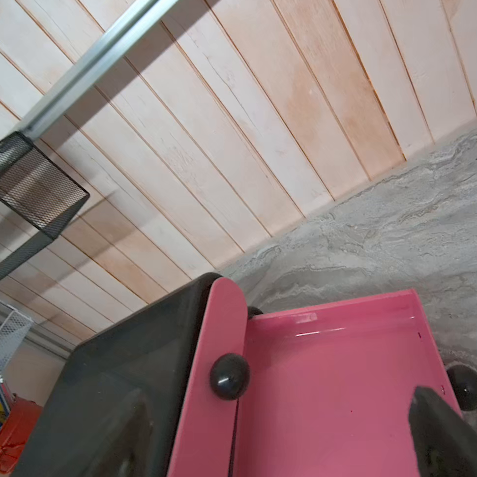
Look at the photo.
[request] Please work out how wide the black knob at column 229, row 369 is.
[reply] 3 cm
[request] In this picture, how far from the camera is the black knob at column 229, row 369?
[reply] 25 cm
